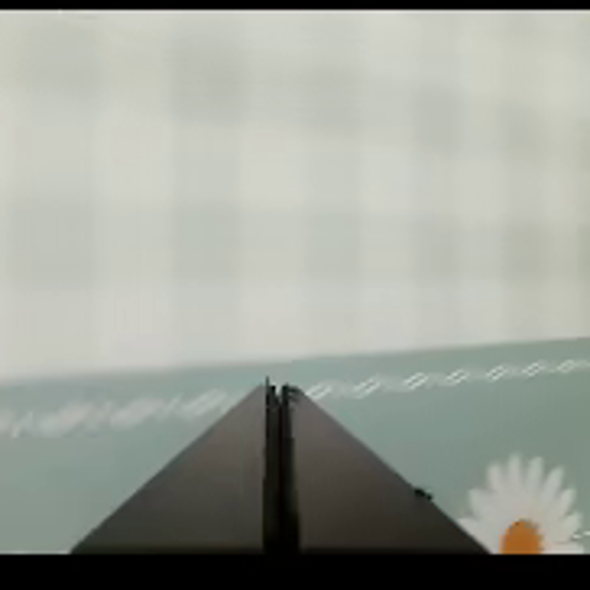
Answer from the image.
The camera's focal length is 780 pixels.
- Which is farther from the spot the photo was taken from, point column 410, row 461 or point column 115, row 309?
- point column 410, row 461
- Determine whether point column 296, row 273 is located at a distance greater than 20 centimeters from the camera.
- yes
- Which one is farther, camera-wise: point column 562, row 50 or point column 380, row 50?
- point column 562, row 50
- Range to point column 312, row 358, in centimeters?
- 41.0 centimeters
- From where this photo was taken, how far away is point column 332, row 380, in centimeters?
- 41.6 centimeters
